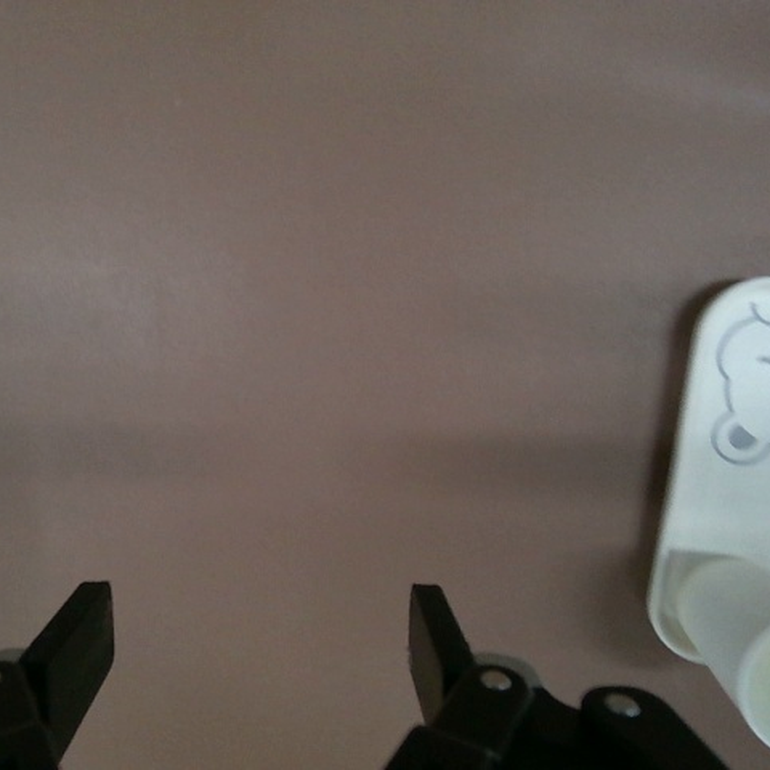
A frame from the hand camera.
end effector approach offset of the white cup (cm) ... 13
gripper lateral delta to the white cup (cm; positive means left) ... -23
